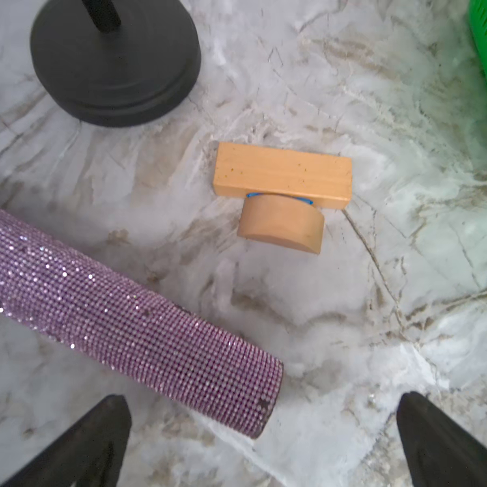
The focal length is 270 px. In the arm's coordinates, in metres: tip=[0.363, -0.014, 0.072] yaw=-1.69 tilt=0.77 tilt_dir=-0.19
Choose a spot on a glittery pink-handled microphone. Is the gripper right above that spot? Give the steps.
Glittery pink-handled microphone: at (82, 295)
Where the gripper would land: (262, 391)
Offset right in the image ≈ -0.081 m
Offset up in the image ≈ 0.038 m
Image right, in the arm's axes = (cos(yaw), sin(yaw)) = (cos(-1.69), sin(-1.69)) = (-0.119, -0.993)
Image up, in the arm's axes = (-sin(yaw), cos(yaw)) = (0.993, -0.119)
Move = offset right × image right + offset up × image up = -0.081 × (-0.119, -0.993) + 0.038 × (0.993, -0.119) = (0.047, 0.076) m
Target = tip + move = (0.363, -0.014) + (0.047, 0.076) = (0.410, 0.062) m
Length of the move = √(0.047² + 0.076²) = 0.089 m
Lined up (within 0.02 m)? 0.089 ≥ 0.02, so no
